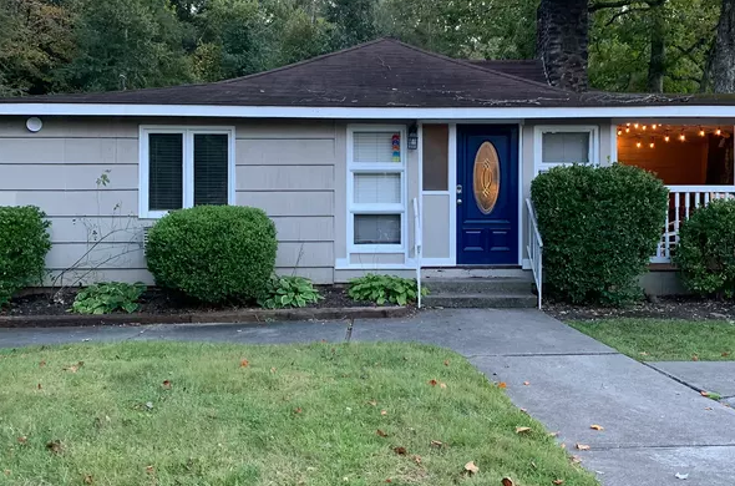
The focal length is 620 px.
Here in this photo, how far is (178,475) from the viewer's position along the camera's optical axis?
298 cm

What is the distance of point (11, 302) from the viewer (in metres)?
8.10

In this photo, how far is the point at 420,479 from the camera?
2916mm

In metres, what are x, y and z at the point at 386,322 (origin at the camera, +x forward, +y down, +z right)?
(7.14, 0.90, 0.23)

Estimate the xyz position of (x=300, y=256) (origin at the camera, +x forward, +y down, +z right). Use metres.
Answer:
(8.47, 0.17, -0.89)

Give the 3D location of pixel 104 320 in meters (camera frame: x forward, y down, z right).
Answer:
(7.48, 0.90, -3.05)

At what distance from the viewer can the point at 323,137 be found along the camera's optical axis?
8.38m

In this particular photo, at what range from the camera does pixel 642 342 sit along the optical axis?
6.01 meters

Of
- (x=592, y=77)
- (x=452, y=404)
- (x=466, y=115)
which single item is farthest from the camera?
(x=592, y=77)

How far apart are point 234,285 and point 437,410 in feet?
13.4

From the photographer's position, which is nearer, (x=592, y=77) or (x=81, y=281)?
(x=81, y=281)

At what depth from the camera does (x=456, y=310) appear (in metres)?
7.64

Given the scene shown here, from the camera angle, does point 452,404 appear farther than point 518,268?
No

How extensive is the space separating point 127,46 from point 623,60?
16064mm

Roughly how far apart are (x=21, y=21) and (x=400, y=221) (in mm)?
16542

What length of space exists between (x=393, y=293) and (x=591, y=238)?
8.40 ft

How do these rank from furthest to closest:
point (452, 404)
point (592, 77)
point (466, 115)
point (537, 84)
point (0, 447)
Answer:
point (592, 77) > point (537, 84) > point (466, 115) > point (452, 404) > point (0, 447)

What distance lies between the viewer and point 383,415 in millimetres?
3757

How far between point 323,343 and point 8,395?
8.28 ft

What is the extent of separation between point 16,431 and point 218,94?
5.73 m

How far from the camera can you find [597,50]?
20269mm

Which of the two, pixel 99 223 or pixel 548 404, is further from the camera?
pixel 99 223

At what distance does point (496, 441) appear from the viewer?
3.31m
